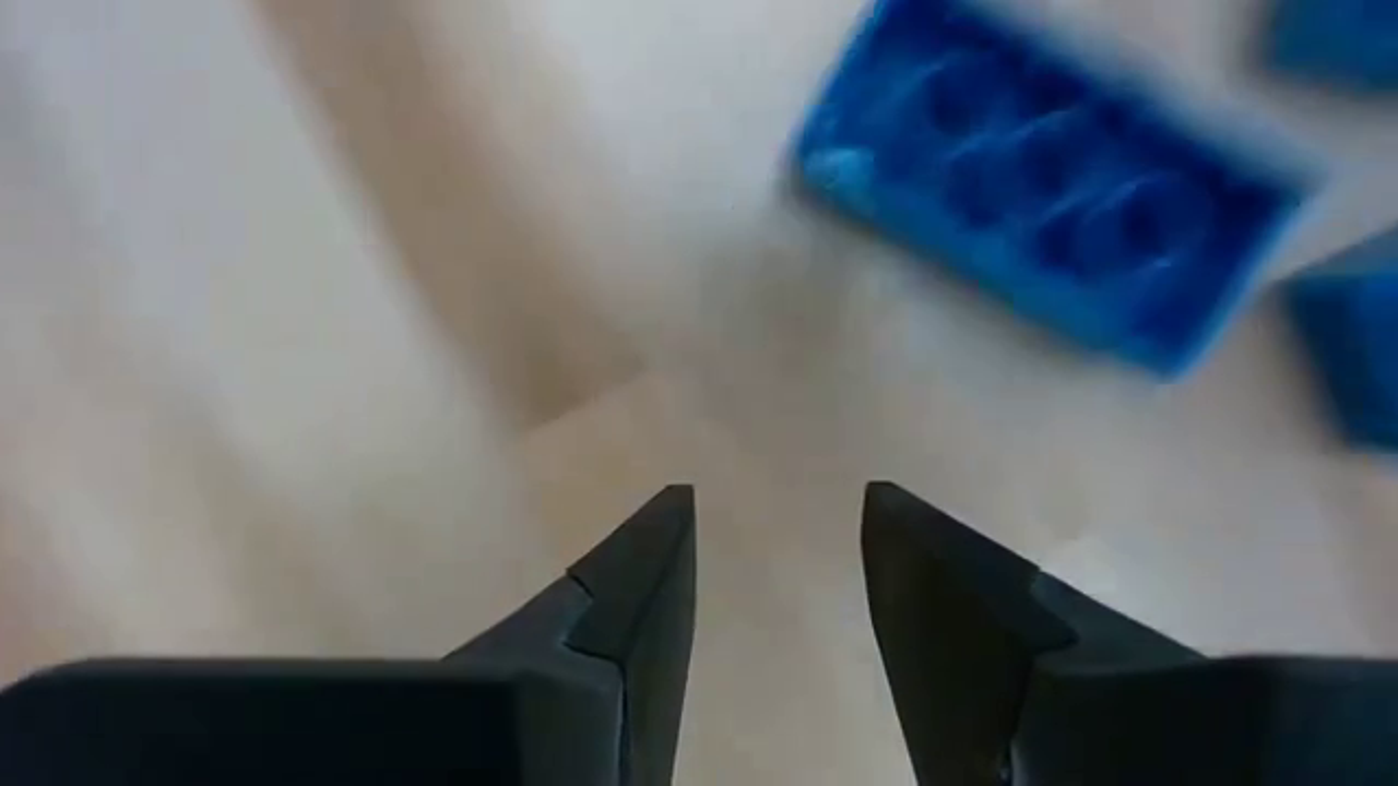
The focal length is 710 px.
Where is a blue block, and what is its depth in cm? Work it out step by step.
Position in the image: (1342, 295)
Edge pixels: (1342, 254), (1342, 429)
Apparent span = 429 - 254 = 175 px
Real span ≈ 3.0 cm
Distance from the camera = focal length * real span / apparent span = 710 * 3.0 / 175 = 12.2 cm
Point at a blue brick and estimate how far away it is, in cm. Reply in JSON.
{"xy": [1327, 40], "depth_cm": 11.3}
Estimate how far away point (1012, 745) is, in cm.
6.2
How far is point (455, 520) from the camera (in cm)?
13.3
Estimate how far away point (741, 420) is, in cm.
12.8
